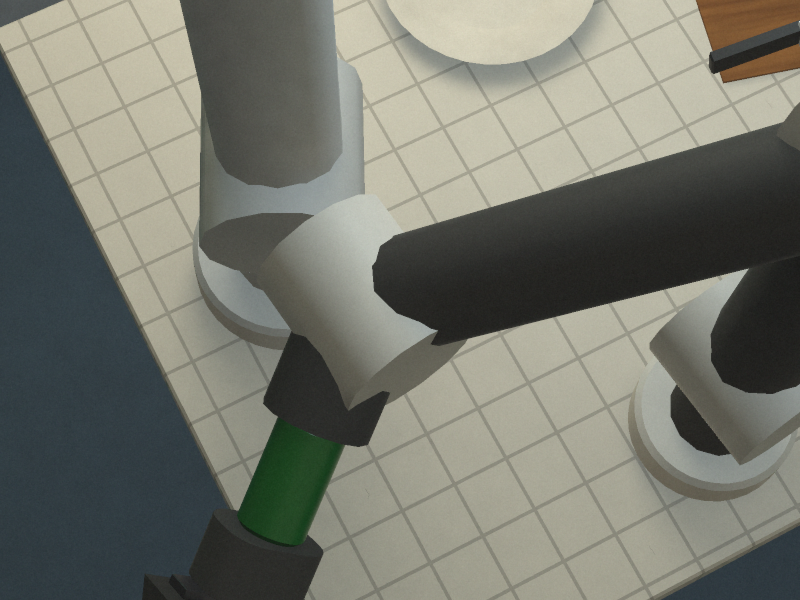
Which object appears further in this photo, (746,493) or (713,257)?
(746,493)

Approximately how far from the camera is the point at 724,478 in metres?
1.112

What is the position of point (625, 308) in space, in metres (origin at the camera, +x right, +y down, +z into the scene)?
(0.153, 0.006, 1.188)

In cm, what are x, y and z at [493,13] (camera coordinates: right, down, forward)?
(6.8, -20.7, 126.0)

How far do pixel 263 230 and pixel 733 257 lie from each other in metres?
0.296

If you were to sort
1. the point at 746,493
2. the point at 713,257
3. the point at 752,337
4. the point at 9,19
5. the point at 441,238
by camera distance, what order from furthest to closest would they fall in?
the point at 9,19 > the point at 746,493 > the point at 752,337 > the point at 441,238 > the point at 713,257

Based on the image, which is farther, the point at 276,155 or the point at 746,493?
the point at 746,493

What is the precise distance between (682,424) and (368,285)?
29.4 cm

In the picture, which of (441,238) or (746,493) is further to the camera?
(746,493)

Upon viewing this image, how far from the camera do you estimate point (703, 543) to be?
1.132 meters

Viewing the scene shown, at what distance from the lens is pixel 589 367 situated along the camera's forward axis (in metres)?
1.172

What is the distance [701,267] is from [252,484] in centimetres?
28.0

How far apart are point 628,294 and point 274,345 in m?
0.360

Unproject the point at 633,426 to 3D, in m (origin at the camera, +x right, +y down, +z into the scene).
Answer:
(0.152, 0.082, 1.137)

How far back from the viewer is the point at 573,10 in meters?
1.252

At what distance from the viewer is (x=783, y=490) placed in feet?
3.761

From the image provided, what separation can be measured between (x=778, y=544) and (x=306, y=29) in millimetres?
1080

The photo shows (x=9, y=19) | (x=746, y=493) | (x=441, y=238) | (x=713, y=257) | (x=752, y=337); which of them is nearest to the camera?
(x=713, y=257)

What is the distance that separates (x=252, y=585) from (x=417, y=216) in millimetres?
353

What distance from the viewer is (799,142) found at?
790 millimetres

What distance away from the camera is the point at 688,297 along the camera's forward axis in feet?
3.911

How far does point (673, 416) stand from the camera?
3.671 ft

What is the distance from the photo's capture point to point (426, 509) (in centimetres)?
113.4
